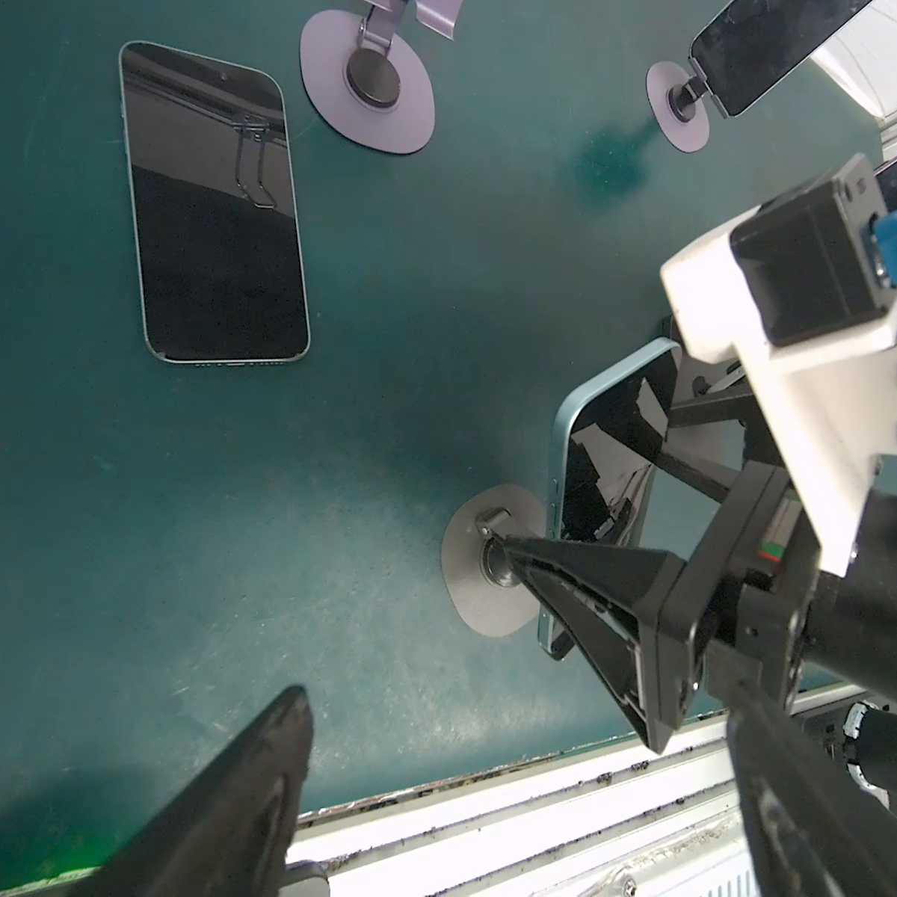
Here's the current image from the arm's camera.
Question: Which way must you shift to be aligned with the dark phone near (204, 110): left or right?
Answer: I'm going with left.

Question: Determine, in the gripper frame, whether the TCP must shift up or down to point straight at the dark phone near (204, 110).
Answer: Move up.

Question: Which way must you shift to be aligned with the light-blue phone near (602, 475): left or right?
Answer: I'm going with right.

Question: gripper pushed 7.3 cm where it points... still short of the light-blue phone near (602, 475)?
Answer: yes

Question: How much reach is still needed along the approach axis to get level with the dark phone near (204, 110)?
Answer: 23.7 cm.

